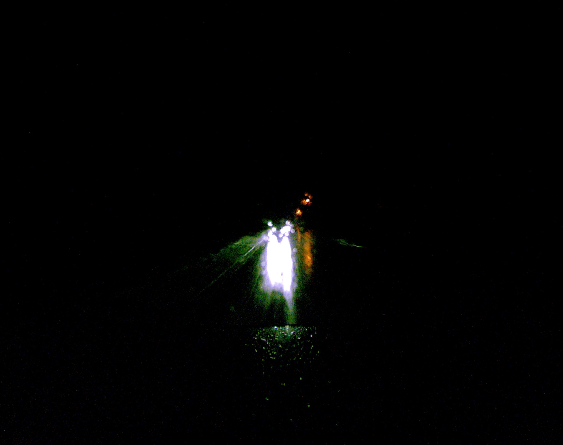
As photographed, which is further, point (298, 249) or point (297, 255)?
point (298, 249)

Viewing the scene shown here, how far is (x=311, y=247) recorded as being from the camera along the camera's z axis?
13299 millimetres

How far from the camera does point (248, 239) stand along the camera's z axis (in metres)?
18.5

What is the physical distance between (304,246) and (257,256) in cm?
484

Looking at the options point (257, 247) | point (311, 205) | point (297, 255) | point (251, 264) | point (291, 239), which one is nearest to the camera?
point (251, 264)

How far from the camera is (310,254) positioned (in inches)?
410

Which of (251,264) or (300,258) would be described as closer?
(251,264)

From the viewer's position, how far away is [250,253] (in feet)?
36.0

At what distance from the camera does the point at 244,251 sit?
1141 cm

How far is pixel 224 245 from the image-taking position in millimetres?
14273

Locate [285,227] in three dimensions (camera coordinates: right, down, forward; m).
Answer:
(0.38, 0.41, 26.88)

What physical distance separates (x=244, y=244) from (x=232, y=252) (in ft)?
13.9

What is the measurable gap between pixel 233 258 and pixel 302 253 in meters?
3.86

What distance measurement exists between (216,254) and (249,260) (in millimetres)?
1994

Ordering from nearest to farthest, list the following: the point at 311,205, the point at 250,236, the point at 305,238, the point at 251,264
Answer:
the point at 251,264 < the point at 305,238 < the point at 250,236 < the point at 311,205

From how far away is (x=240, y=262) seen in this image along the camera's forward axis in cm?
858

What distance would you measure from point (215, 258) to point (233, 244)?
4.67 m

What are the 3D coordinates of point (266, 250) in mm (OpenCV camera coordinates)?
(-993, 1613, 12495)

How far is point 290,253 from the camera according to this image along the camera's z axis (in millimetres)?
10910

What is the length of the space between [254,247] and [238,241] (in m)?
2.86

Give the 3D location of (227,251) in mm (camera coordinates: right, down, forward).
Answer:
(-3168, 1522, 11477)

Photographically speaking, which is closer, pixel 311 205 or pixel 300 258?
pixel 300 258

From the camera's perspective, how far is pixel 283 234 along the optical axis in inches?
1084
